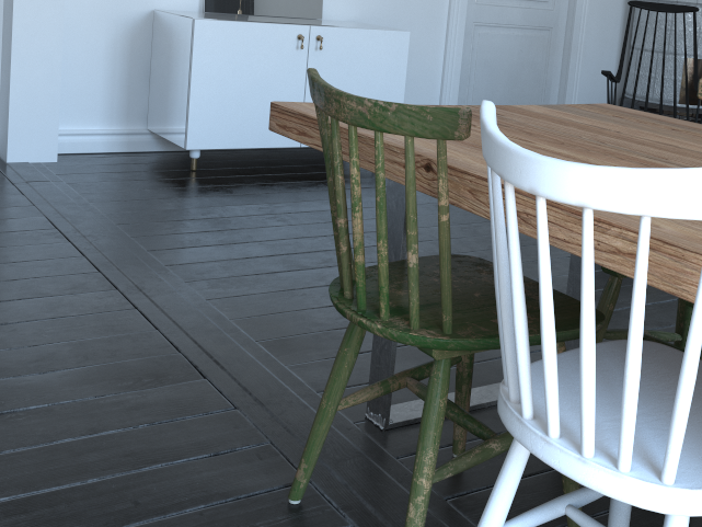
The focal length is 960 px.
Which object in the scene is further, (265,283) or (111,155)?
(111,155)

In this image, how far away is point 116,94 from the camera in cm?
486

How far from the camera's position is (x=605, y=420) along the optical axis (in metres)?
1.33

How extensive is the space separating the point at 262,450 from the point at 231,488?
162 millimetres

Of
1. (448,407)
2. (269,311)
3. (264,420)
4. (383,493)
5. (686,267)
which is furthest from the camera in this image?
(269,311)

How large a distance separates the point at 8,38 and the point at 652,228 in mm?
3861

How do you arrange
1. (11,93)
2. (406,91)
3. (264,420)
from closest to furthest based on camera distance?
(264,420), (11,93), (406,91)

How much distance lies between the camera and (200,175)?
4.59m

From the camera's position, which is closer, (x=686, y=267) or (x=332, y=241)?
(x=686, y=267)

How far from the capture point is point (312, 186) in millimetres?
4552

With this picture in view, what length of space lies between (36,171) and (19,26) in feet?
2.16

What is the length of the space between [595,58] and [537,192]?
5.68m

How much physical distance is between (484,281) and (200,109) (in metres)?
2.91

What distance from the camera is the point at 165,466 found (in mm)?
2046

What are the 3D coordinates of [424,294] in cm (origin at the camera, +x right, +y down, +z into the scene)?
(13, 5, 178)

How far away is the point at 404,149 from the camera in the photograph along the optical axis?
1630 mm

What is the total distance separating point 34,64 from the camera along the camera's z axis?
4.43 m

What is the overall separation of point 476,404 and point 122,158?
117 inches

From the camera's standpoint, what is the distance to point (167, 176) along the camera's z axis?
4512 millimetres

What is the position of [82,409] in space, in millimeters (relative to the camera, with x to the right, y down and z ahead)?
(-588, 312, 2254)

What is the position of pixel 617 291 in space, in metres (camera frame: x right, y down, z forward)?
(0.60, 0.06, 2.17)

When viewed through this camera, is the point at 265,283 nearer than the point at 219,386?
No

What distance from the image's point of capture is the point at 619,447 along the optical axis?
1191 millimetres
